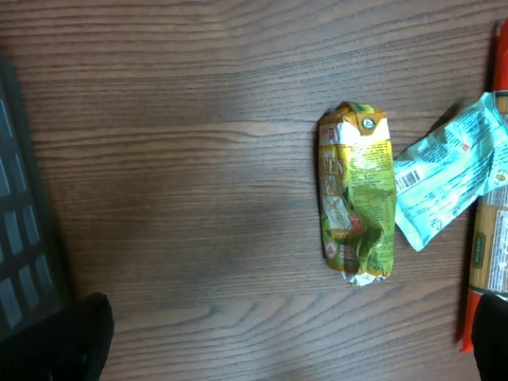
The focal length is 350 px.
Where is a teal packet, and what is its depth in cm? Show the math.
Location: (463, 162)
Edge pixels: (429, 135), (472, 200)
Apparent size = √((472 − 429)² + (200 − 135)²) = 78 px
Physical size ≈ 6.9 cm
Distance from the camera = focal length × physical size / apparent size = 350 × 6.9 / 78 = 31.0 cm
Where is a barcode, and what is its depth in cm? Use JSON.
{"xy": [406, 181], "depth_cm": 29.4}
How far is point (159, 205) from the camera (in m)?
0.291
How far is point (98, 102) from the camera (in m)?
0.275
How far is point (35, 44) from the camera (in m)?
0.264
